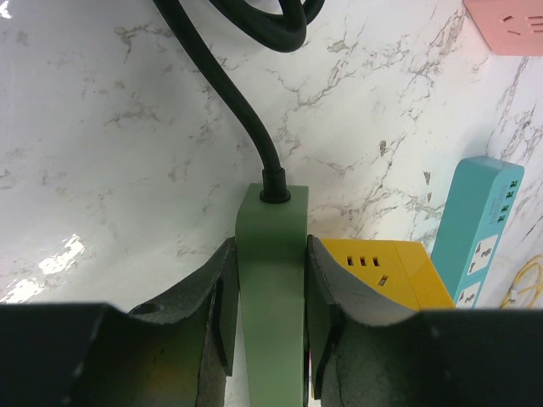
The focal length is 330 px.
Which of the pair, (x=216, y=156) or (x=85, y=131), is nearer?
(x=85, y=131)

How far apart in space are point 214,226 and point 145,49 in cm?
8.3

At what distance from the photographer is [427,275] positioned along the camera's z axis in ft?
0.504

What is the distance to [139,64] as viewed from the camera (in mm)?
122

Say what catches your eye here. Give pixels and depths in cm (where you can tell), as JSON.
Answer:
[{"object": "worktop", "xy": [102, 127], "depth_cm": 12.3}, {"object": "thick black cord", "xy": [242, 106]}, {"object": "green power strip", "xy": [271, 212], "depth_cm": 13.3}, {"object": "yellow cube socket", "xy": [382, 267], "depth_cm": 15.9}]

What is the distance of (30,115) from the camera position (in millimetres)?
111

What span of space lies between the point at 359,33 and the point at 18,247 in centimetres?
17.9

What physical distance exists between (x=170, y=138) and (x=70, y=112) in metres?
0.036

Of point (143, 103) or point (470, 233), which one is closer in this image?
point (143, 103)

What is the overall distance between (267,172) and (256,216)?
1.9cm

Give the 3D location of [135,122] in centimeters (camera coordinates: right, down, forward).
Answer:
(-5.5, -3.2, 12.9)

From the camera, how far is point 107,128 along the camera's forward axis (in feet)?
0.408

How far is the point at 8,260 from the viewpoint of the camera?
12.3cm

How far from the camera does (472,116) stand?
253 millimetres

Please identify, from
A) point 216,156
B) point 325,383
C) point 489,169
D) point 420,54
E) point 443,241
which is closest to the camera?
point 325,383

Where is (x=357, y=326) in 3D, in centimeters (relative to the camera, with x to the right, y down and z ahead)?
(1.4, 2.1, 5.6)

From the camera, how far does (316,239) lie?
0.469 ft

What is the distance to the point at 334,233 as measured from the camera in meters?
0.217
